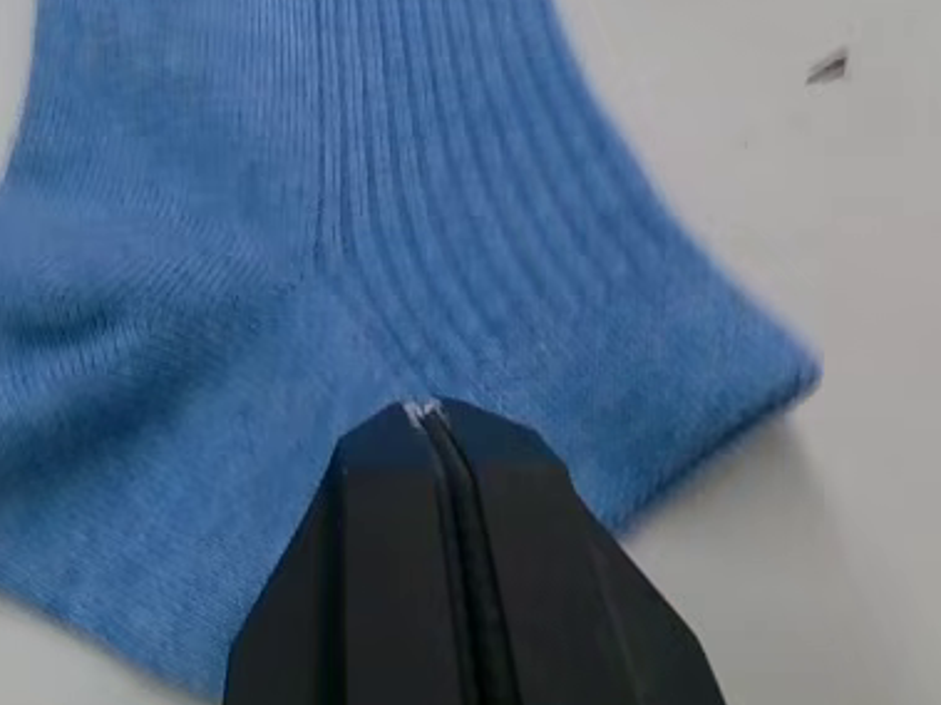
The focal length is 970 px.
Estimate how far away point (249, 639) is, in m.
0.066
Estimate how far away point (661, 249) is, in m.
0.116
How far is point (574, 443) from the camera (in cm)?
10.6
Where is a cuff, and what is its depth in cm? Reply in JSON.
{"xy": [646, 361], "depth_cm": 10.8}
